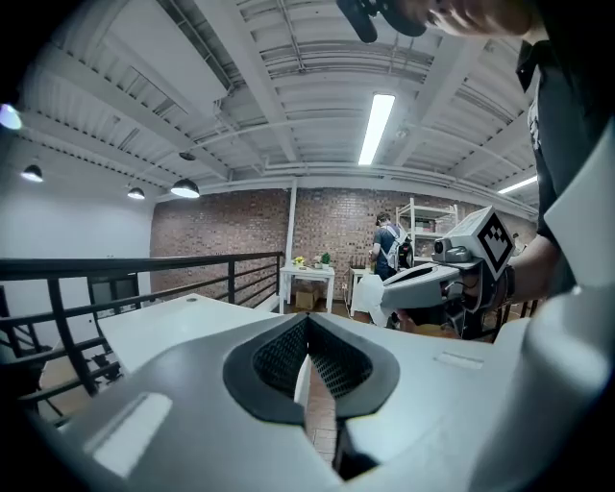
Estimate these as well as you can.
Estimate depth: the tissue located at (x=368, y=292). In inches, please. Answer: Approximately 6.2 in.
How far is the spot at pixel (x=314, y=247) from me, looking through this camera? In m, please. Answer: I'd estimate 2.957 m.
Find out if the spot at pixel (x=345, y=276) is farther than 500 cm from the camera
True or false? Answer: false
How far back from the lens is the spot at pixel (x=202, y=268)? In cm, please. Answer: About 339.9 cm from the camera.
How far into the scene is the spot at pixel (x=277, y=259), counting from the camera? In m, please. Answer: The depth is 2.885 m.
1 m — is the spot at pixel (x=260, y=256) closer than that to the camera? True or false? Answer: false
